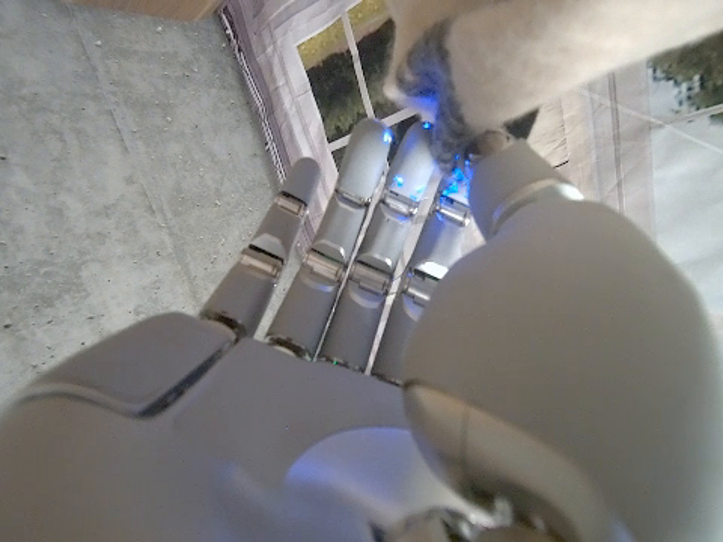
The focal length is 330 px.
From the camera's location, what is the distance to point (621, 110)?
0.977 ft

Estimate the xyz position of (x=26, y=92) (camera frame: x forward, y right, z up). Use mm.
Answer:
(386, -372, 183)

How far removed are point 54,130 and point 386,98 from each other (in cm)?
39.2

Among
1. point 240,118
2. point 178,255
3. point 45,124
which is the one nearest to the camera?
point 45,124

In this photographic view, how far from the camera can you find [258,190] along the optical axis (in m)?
0.61

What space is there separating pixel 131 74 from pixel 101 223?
195mm

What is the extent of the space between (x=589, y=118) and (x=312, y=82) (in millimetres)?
341

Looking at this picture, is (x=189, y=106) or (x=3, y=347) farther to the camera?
(x=189, y=106)

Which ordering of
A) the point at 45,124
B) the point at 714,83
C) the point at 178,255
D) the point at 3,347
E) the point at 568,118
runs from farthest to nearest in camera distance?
the point at 178,255 → the point at 45,124 → the point at 3,347 → the point at 568,118 → the point at 714,83

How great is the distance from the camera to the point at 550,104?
1.069ft

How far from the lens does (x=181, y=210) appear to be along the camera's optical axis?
0.51 m

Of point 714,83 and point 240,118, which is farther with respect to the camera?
point 240,118

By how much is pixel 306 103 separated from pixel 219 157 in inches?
6.96

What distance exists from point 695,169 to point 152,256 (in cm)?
60.6

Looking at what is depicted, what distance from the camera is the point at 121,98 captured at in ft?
1.50

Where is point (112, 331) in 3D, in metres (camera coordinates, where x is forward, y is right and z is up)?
(0.431, -0.317, -0.072)

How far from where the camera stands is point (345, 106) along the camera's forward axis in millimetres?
461

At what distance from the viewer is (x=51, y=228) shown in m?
0.40

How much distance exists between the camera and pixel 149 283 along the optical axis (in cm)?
46.9

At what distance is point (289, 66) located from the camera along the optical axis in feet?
1.57

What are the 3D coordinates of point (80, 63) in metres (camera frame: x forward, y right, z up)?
(0.426, -0.344, 0.234)

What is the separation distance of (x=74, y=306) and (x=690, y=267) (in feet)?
2.13

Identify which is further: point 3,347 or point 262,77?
point 262,77
